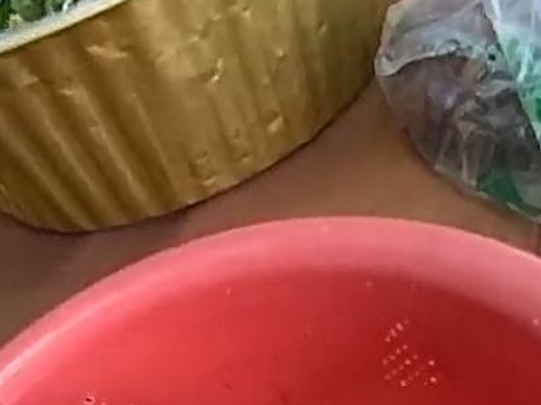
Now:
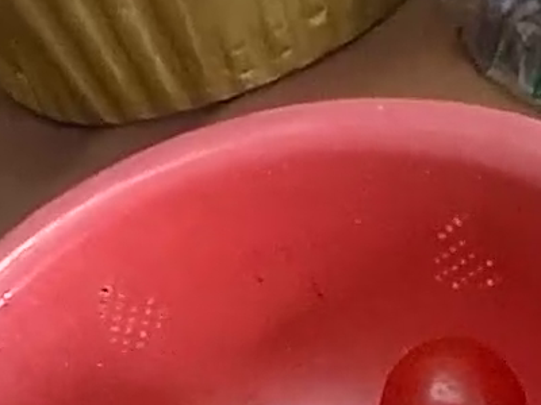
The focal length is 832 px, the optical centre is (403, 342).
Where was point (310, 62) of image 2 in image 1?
[269, 165]
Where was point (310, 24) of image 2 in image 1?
[267, 131]
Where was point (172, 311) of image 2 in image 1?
out of view
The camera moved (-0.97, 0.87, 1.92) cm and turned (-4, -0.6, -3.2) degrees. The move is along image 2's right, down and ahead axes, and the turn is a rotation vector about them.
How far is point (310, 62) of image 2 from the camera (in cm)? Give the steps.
Match in image 1: (269, 165)
Lens distortion: too large to triangulate
Estimated depth ~ 27.7 cm
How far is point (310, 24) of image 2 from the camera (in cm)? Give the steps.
Match in image 1: (267, 131)
Lens distortion: too large to triangulate
Estimated depth ~ 26.3 cm
